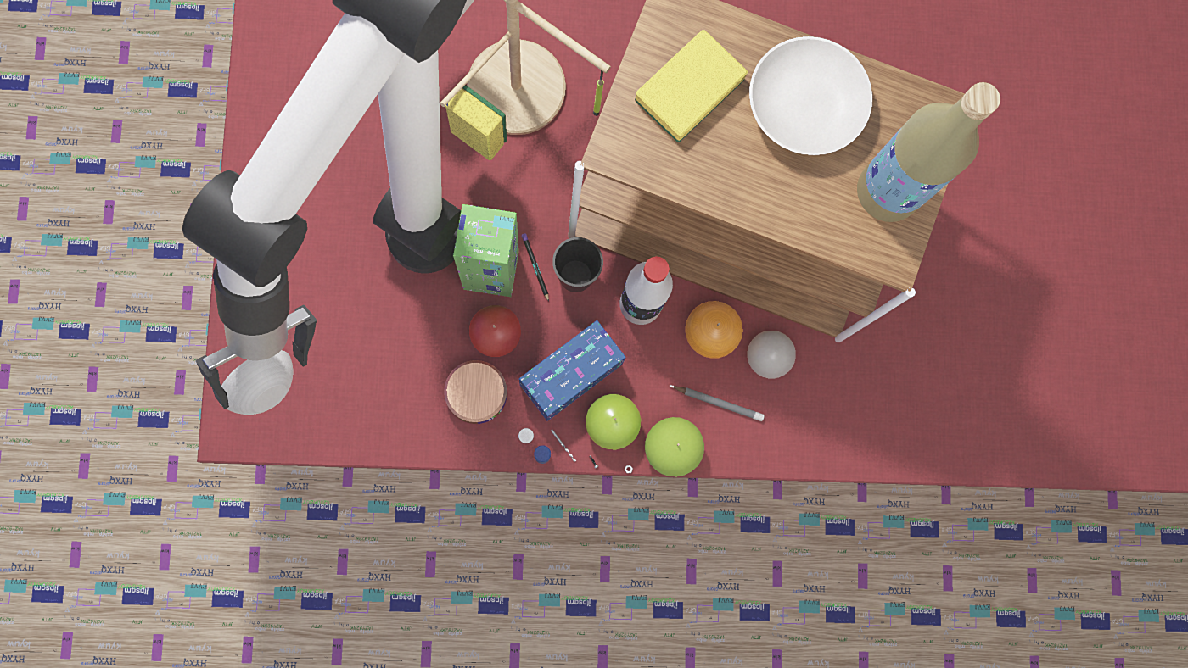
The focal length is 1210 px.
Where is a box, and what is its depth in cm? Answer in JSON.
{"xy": [572, 370], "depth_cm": 161.1}
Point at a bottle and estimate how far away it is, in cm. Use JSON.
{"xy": [925, 154], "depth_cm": 119.8}
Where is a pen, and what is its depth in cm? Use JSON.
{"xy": [535, 265], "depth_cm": 170.2}
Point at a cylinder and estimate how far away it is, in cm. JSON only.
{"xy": [542, 454], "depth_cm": 162.8}
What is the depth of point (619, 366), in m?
1.68
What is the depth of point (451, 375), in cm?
164.4
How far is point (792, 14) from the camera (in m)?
1.79
